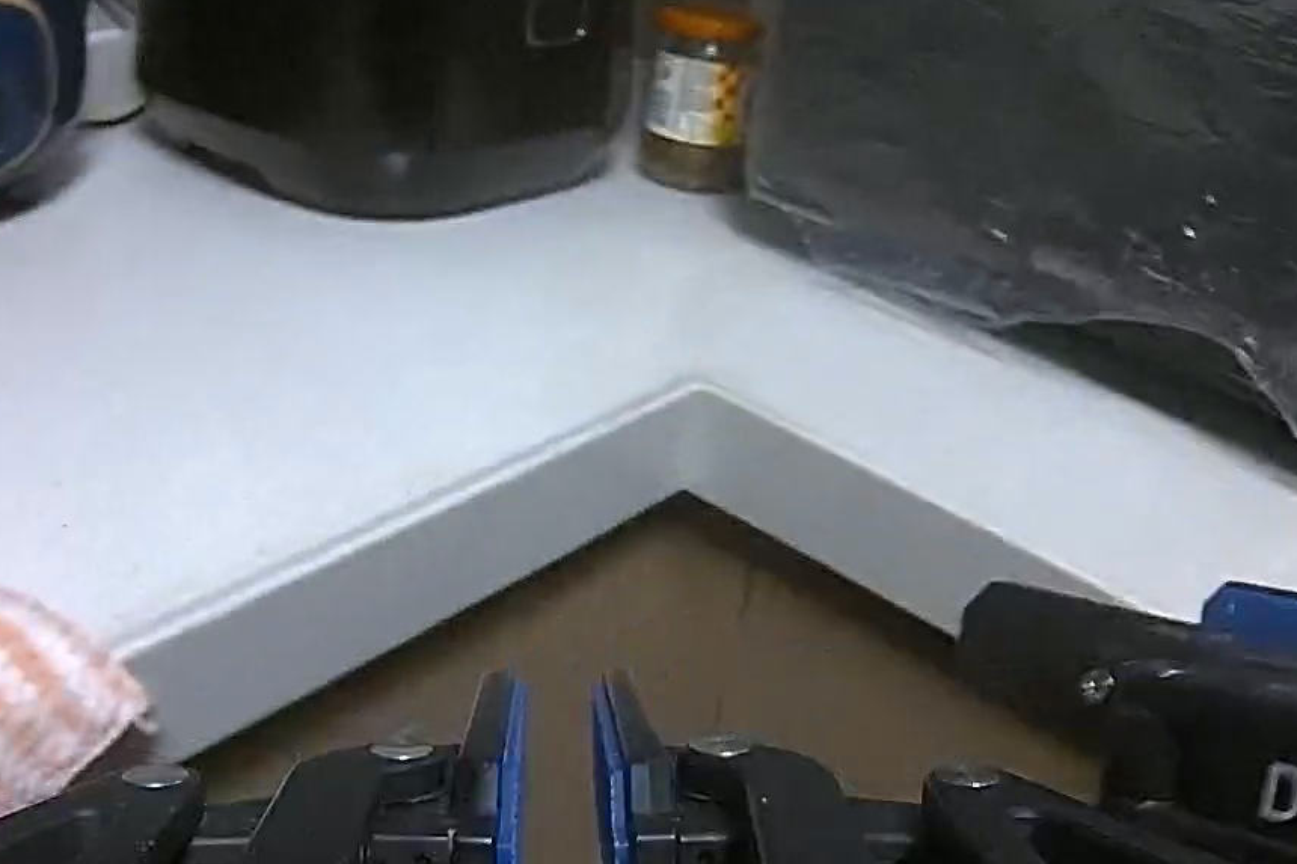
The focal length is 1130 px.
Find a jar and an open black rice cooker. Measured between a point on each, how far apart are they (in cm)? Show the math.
Jar: at (700, 94), depth ≈ 66.7 cm
Open black rice cooker: at (380, 49), depth ≈ 56.0 cm
Offset across the image ≈ 18.1 cm
Depth offset = 66.7 - 56.0 = 10.7 cm
Straight-line distance = √(offset across the image² + depth offset²) = √(18.1² + 10.7²) = 21.0 cm
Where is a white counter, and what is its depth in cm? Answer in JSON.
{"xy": [275, 395], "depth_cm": 45.0}
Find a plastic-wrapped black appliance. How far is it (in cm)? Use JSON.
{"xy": [1195, 109], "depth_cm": 39.3}
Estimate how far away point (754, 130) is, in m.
0.582
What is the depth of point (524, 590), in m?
0.445
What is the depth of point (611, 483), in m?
0.454
